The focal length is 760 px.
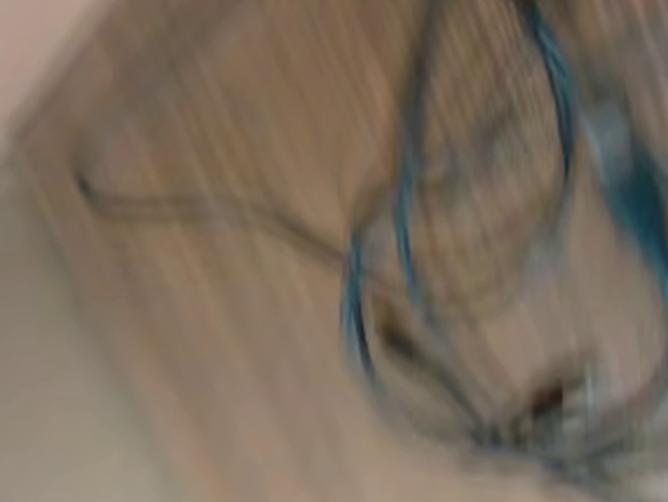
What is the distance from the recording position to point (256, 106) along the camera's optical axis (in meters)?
0.33

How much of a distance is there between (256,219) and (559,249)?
6.41 inches

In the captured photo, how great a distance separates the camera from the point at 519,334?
264mm

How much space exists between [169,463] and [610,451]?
0.38 m

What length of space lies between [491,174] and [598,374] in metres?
0.07

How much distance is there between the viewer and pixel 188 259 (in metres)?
0.42

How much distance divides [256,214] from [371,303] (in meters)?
0.07

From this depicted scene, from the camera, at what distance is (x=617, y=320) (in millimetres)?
231

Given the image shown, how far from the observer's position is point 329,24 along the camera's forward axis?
0.28m

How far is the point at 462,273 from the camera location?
0.898ft

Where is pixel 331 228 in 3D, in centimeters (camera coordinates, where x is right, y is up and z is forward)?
(0.0, 0.9, 32.1)

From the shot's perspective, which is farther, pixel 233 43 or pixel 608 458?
pixel 233 43

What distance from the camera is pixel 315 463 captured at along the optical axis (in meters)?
0.40

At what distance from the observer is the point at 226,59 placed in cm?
33.2

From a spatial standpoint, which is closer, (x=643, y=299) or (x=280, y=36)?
(x=643, y=299)

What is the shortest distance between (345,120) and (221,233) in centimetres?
12.1

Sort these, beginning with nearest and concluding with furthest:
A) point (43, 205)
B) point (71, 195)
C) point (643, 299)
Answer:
1. point (643, 299)
2. point (71, 195)
3. point (43, 205)

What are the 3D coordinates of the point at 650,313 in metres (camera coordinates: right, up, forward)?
(0.096, -0.019, 0.222)

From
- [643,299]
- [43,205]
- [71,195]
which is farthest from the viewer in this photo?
[43,205]

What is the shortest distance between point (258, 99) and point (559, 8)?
149 millimetres

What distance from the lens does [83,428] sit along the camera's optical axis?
570 mm

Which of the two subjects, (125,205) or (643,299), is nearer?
(643,299)

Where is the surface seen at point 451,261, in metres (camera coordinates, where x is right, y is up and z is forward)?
(0.043, -0.004, 0.277)
